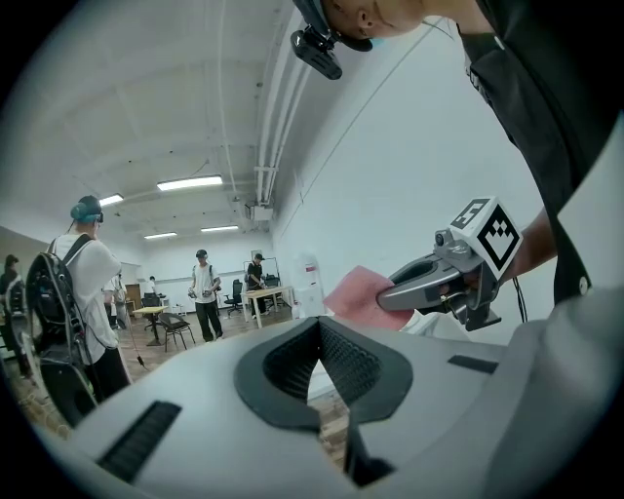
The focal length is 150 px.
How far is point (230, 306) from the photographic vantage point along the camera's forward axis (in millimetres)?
5148

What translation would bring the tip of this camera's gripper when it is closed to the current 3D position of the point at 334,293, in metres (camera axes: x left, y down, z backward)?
(-0.021, 0.011, -0.088)

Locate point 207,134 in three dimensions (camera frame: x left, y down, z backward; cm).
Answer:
(189.0, -199.9, -188.3)

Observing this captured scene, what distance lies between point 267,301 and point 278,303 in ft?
1.594

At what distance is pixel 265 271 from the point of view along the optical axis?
16.990 feet

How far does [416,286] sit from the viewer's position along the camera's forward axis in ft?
0.473

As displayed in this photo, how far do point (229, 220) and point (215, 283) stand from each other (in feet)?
10.493

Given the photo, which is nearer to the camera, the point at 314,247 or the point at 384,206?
the point at 384,206

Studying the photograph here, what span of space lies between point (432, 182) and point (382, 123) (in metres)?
0.537

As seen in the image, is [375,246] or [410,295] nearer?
[410,295]

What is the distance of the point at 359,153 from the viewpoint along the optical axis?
1.016 m

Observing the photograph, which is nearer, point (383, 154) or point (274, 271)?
point (383, 154)

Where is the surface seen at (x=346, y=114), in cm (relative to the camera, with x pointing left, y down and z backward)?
(-28.4, -116.2, -100.9)

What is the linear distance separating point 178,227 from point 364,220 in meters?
6.153

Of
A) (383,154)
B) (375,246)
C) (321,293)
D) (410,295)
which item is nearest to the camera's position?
(410,295)

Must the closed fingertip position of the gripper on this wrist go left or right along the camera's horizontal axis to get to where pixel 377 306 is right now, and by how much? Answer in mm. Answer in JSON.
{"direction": "right", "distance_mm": 77}

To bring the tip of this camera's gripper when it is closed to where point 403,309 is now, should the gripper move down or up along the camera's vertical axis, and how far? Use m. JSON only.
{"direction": "down", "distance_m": 0.022}

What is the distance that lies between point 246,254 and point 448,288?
5.984 meters

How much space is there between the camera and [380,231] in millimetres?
982

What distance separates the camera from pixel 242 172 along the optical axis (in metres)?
3.098

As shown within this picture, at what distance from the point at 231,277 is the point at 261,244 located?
1821 millimetres

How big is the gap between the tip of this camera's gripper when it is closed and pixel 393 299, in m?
0.102

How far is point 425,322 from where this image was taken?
0.536 metres

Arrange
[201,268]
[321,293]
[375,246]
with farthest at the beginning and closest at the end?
[201,268] > [321,293] > [375,246]

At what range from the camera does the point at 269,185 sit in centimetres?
267.9

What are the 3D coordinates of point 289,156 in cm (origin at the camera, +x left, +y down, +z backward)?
(47.9, -175.9, -255.3)

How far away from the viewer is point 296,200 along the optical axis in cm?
247.5
